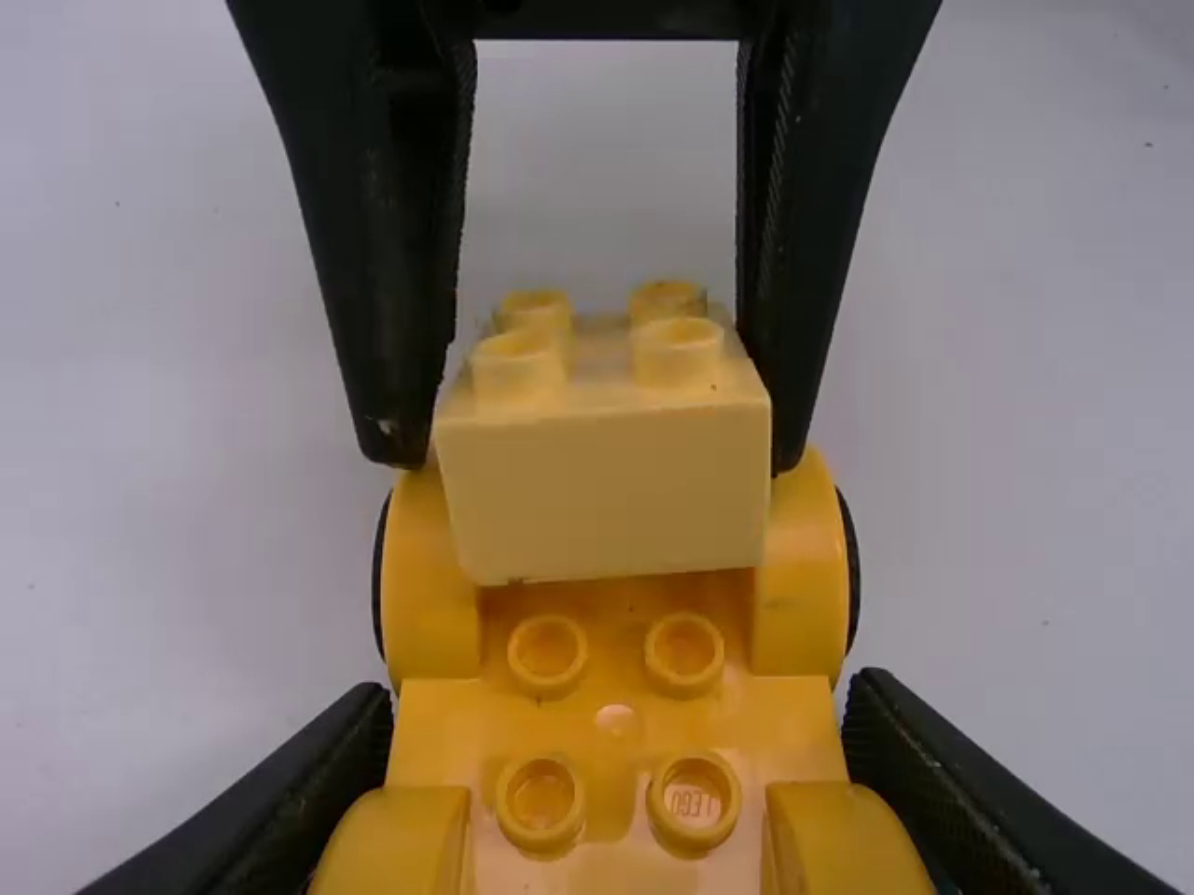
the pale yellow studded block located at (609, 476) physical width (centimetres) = 3.4
